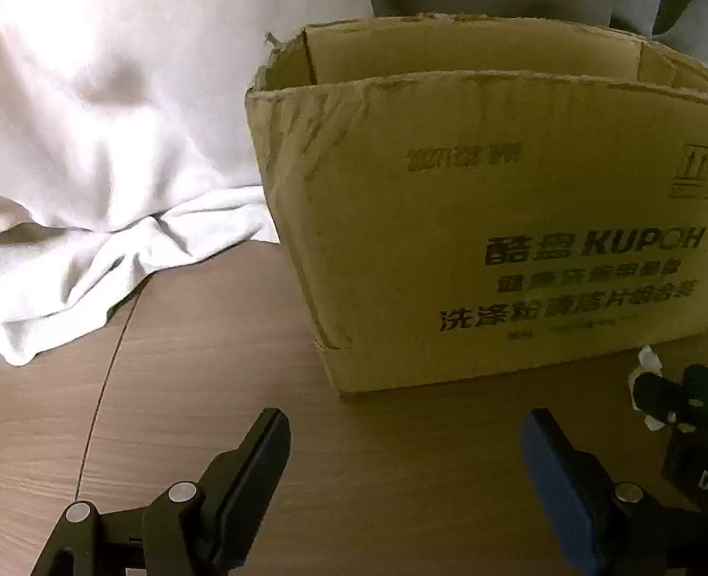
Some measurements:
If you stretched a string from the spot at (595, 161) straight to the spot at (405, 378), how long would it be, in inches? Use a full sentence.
A string stretched from the spot at (595, 161) to the spot at (405, 378) would measure 5 inches.
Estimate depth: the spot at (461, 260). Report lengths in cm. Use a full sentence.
The depth of the spot at (461, 260) is 13 centimeters.
